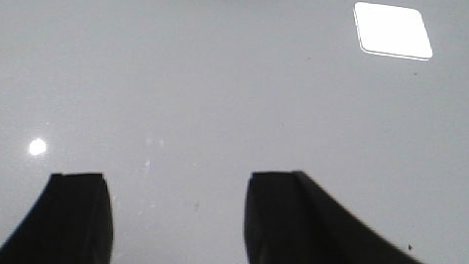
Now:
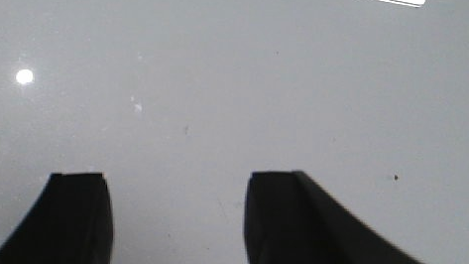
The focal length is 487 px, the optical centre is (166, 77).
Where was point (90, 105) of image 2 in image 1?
hidden
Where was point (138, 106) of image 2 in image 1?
[149, 184]
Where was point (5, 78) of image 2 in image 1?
[20, 162]
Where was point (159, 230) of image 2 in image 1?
out of view
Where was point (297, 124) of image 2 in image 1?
hidden
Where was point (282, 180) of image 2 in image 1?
on the gripper
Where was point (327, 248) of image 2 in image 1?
on the gripper
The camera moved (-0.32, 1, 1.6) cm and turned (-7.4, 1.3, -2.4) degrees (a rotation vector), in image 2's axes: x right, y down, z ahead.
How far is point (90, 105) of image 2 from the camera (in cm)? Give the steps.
In image 1: hidden, so can't triangulate
Depth ≈ 34.8 cm
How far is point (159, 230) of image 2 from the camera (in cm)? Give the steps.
In image 1: out of view, so can't triangulate
Depth ≈ 30.6 cm
